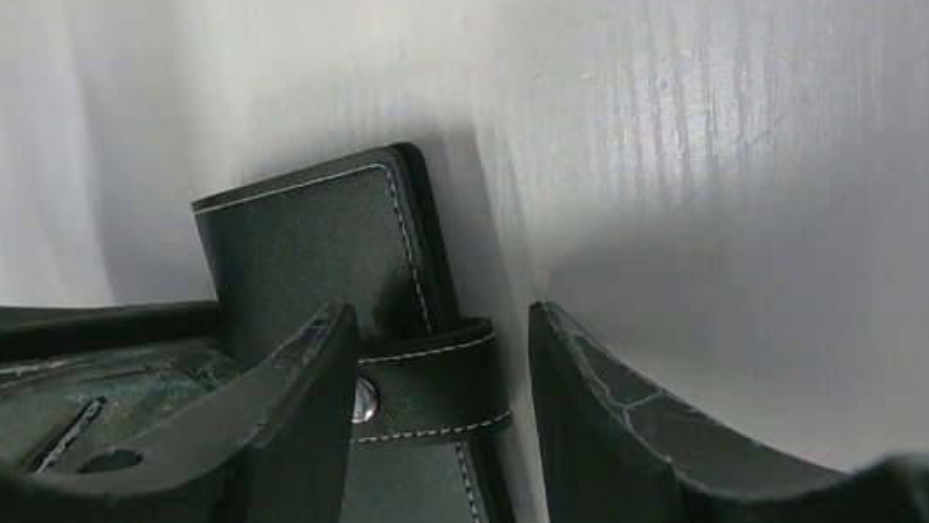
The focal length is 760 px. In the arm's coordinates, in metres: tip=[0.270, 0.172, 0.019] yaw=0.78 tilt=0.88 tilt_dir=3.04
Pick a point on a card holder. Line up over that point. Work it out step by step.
Card holder: pixel (321, 236)
Where the gripper would land: (488, 294)
Offset right in the picture: about -0.037 m
Offset up in the picture: about 0.010 m
Picture right, in the arm's axes = (cos(yaw), sin(yaw)) = (cos(0.78), sin(0.78)) = (0.711, 0.703)
Picture up, in the arm's axes = (-sin(yaw), cos(yaw)) = (-0.703, 0.711)
Move = offset right * picture right + offset up * picture up = -0.037 * (0.711, 0.703) + 0.010 * (-0.703, 0.711) = (-0.033, -0.019) m
New position = tip + move = (0.270, 0.172) + (-0.033, -0.019) = (0.237, 0.153) m
Length of the move = sqrt((-0.033)^2 + (-0.019)^2) = 0.038 m
Lined up before moving (within 0.02 m)? 0.038 >= 0.02, so no
